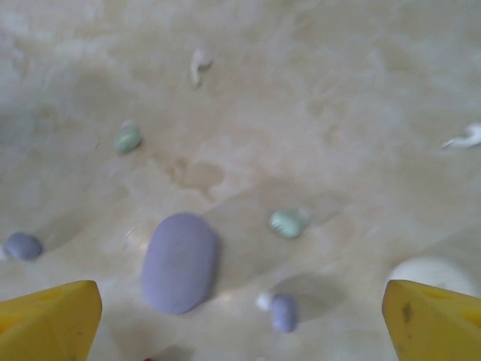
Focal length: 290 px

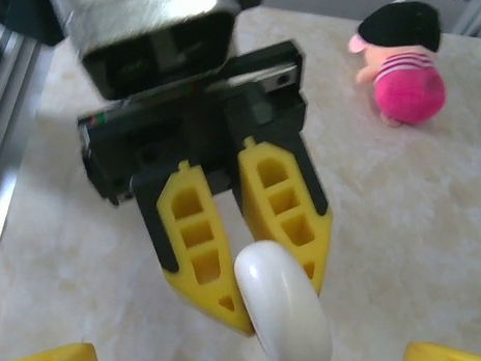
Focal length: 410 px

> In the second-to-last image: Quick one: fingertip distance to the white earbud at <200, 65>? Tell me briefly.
I estimate 21.5 cm.
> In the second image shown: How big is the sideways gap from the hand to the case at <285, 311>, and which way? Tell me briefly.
Approximately 1.0 cm right.
